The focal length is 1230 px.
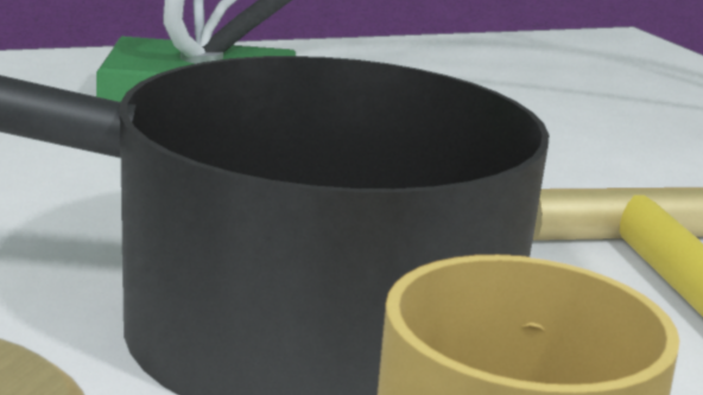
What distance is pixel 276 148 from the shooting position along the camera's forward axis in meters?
0.577

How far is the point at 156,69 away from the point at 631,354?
47.1cm

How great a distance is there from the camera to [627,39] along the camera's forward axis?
1061mm

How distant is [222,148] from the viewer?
0.563 metres

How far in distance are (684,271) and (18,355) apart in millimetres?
386

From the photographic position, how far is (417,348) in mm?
276

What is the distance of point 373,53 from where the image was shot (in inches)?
37.36

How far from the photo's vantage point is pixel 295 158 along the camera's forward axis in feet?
1.906

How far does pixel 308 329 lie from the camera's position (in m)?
0.433

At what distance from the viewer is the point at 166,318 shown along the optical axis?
457 millimetres

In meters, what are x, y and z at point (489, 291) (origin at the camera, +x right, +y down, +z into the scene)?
(0.037, 0.025, 0.328)

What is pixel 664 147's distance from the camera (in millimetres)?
788

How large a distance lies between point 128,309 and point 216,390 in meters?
0.057

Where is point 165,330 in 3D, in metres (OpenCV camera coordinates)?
(-0.069, 0.049, 0.459)

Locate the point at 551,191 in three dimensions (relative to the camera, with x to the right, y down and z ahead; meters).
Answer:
(0.102, -0.003, 0.622)

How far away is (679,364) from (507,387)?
0.900ft
